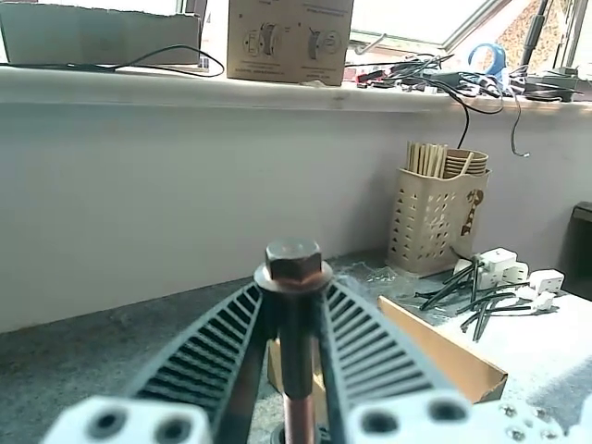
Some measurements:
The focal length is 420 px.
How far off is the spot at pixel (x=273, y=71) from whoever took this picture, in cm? I'd say 55.9 centimeters.
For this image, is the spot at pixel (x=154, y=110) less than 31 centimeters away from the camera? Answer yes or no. No.
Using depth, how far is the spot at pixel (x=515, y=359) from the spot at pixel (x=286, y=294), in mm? Around 428 millimeters.
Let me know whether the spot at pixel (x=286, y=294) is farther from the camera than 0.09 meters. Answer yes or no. Yes.
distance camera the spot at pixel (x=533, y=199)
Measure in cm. Estimated at 104.3 centimeters.
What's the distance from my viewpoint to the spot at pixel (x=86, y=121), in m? It's roughly 0.431 meters from the lens.
